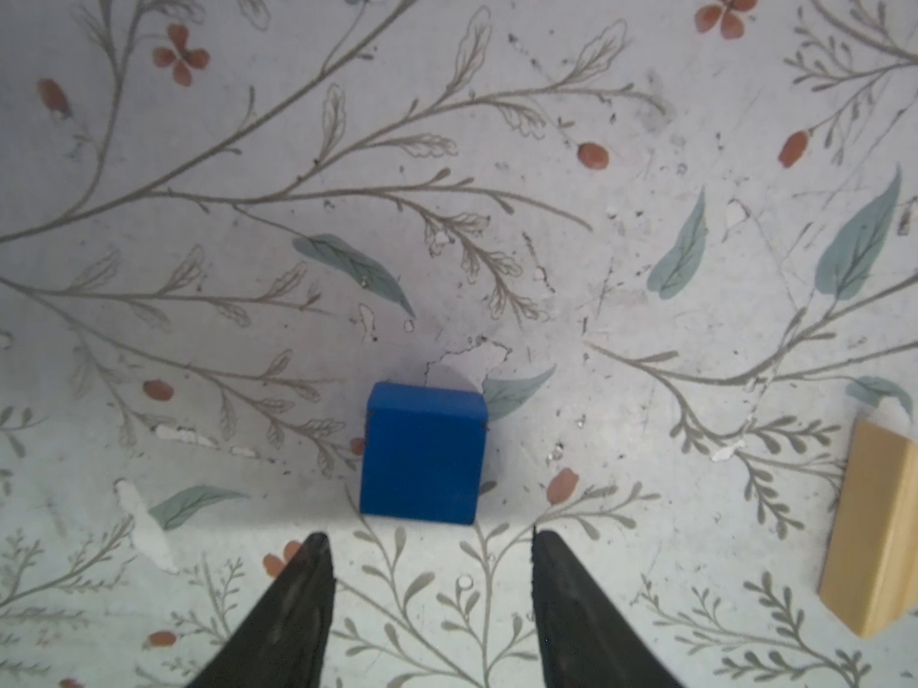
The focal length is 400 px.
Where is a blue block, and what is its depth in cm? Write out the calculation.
Location: (424, 424)
Edges: (366, 447), (482, 460)
Apparent size = √((482 - 366)² + (460 - 447)²) = 117 px
Actual size ≈ 2.8 cm
Distance = focal length · actual size / apparent size = 400 · 2.8 / 117 = 9.6 cm
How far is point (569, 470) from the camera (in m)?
0.116
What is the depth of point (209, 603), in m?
0.125
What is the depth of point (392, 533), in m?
0.120
